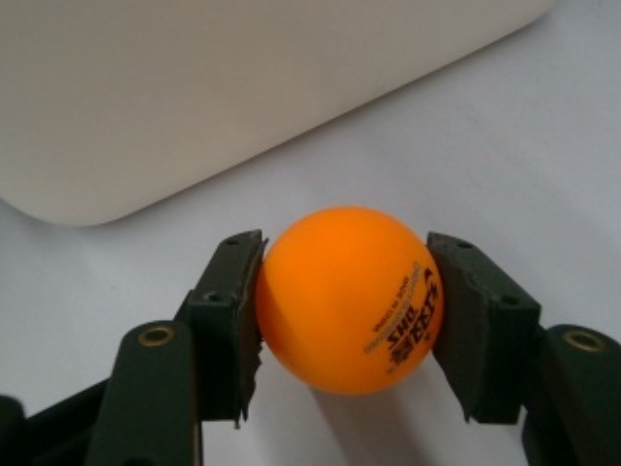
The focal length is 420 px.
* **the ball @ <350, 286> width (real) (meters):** 0.032
